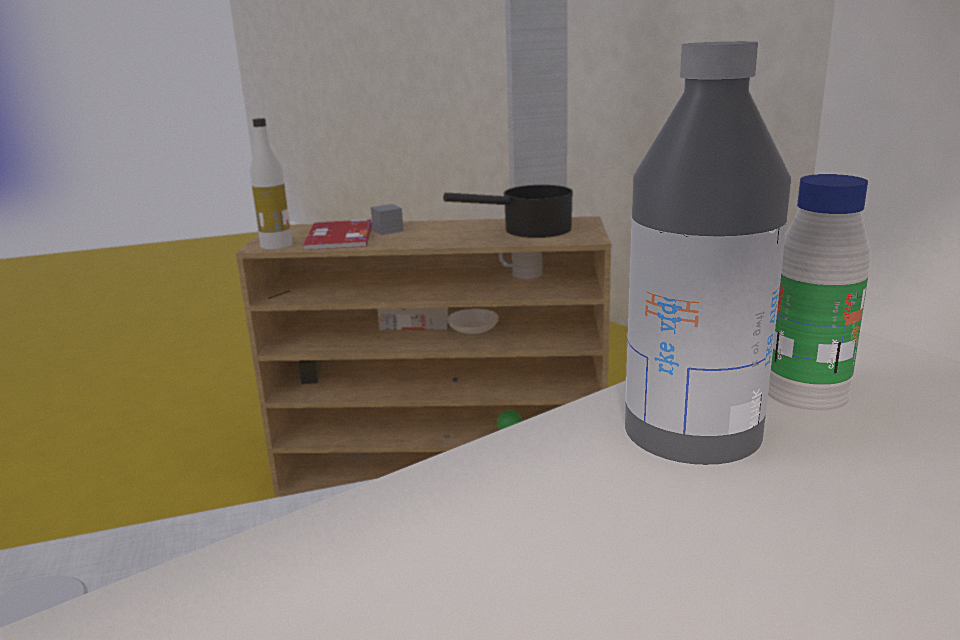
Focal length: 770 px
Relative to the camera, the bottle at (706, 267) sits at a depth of 31.8 cm.
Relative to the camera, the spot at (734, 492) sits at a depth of 33.1 cm.
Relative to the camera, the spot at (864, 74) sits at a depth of 44.6 cm.
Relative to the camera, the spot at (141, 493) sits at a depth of 212.3 cm.
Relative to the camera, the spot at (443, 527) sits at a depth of 31.6 cm.
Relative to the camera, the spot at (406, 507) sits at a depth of 33.0 cm.
